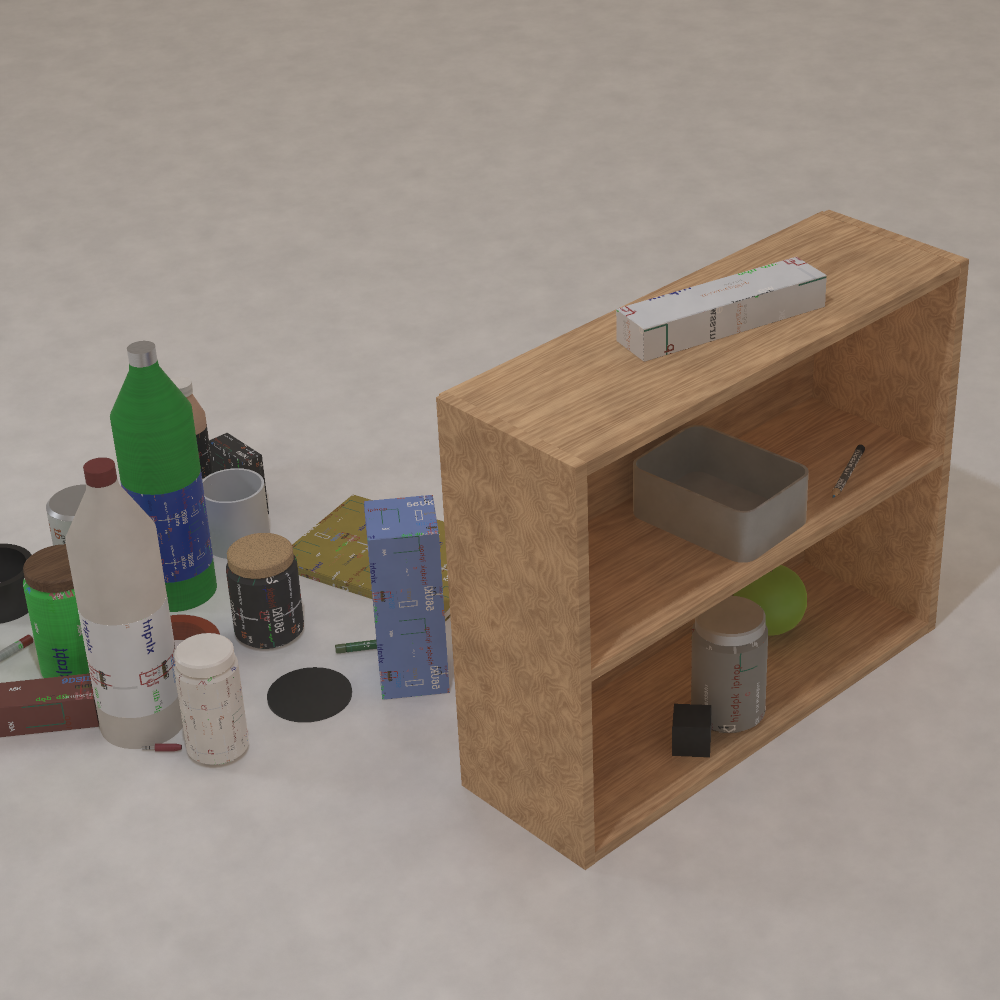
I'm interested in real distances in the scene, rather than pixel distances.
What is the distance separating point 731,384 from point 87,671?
79.4cm

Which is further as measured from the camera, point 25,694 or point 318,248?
point 318,248

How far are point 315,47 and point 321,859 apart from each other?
7.418 ft

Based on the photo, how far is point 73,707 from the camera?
6.757 ft

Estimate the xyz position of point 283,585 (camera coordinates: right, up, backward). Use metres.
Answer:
(-0.231, -0.091, -2.141)

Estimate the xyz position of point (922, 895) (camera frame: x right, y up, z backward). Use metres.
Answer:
(0.383, -0.358, -1.820)

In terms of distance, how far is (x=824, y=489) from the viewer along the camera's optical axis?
198.8 centimetres

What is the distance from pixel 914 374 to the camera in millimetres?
2023

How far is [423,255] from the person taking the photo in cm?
300.7

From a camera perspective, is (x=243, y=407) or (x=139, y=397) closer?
(x=139, y=397)

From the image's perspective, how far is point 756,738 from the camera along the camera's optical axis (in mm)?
1998

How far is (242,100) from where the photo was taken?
3.58 metres

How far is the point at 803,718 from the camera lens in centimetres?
204.1

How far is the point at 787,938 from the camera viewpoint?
1.78 m

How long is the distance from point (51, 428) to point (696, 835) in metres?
1.12

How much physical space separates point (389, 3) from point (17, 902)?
2551 millimetres

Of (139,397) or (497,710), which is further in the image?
(139,397)

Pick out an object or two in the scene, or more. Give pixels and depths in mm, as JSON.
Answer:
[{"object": "bin", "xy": [724, 482], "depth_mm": 2001}, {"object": "box", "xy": [407, 596], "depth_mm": 2030}]
